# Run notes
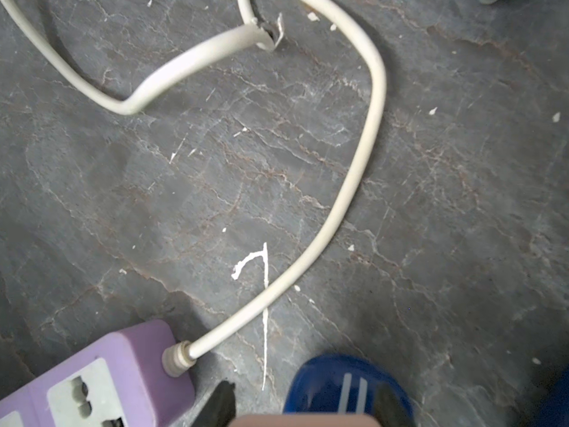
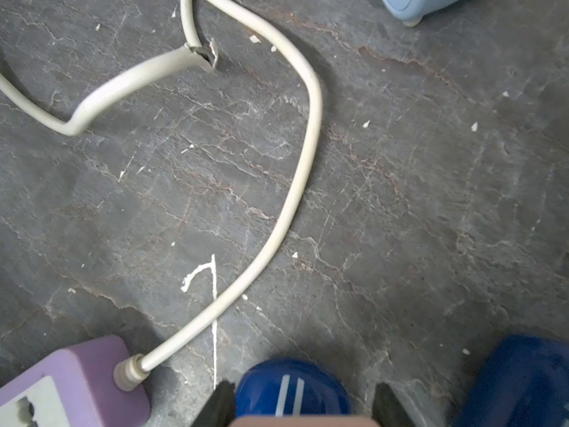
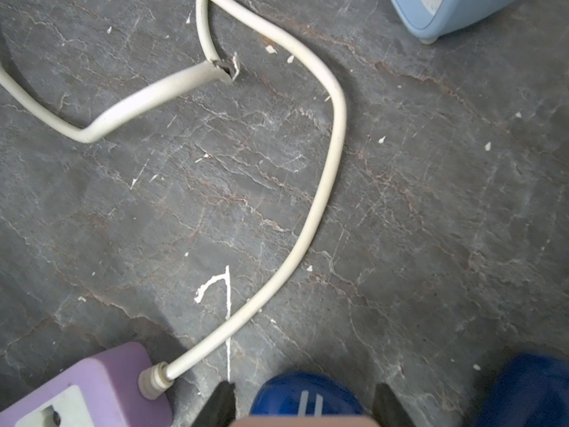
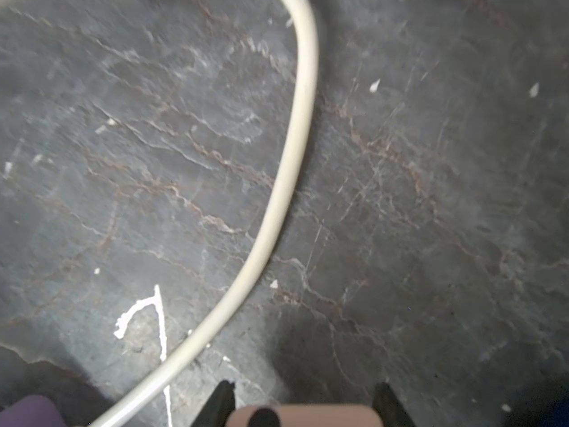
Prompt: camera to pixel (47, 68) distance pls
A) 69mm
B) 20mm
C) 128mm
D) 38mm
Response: C

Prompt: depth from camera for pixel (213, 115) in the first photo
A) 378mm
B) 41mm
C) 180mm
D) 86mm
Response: C

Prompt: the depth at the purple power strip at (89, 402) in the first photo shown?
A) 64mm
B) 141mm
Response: B

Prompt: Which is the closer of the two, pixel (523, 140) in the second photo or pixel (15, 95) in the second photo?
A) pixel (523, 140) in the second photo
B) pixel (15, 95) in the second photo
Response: A

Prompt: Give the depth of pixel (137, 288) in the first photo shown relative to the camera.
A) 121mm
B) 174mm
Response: B

